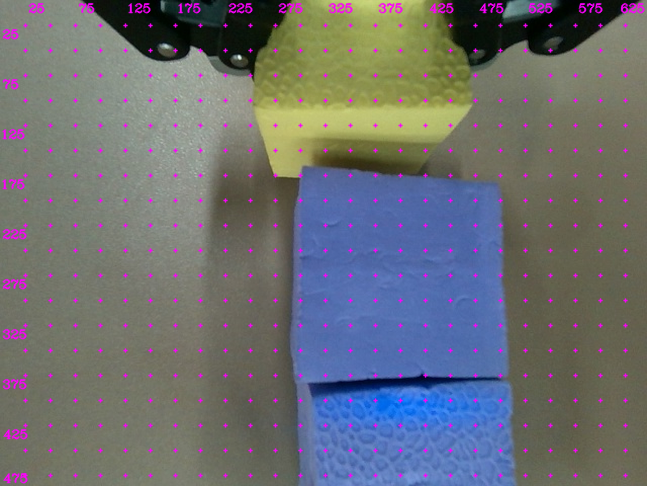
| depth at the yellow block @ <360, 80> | 102 millimeters |
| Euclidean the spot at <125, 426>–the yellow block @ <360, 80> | 151 millimeters |
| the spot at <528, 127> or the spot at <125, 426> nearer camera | the spot at <125, 426> |
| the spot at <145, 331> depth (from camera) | 156 millimeters |
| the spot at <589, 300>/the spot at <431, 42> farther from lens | the spot at <589, 300> |
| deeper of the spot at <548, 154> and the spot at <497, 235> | the spot at <548, 154> |
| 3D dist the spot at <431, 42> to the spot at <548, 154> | 118 millimeters |
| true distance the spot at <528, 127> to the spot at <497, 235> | 102 millimeters |
